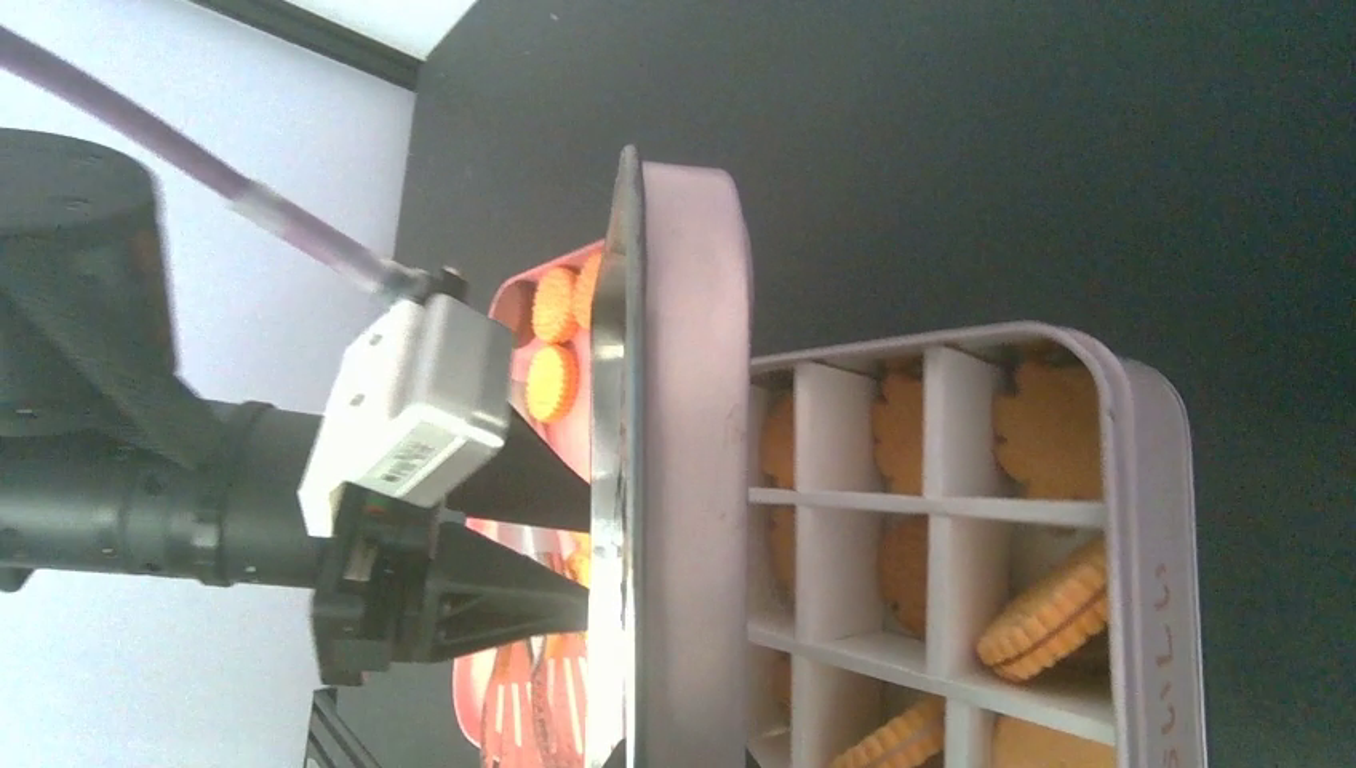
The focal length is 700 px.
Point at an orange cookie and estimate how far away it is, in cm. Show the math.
Pixel: (1048, 623)
Endpoints: (1031, 585), (1080, 647)
Apparent size = √((1080 − 1031)² + (647 − 585)²) = 79 px
Actual size ≈ 1.8 cm
Depth = focal length × actual size ÷ apparent size = 700 × 1.8 ÷ 79 = 15.9 cm
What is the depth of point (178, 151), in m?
0.17
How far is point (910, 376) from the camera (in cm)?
22.6
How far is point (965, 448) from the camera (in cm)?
19.1
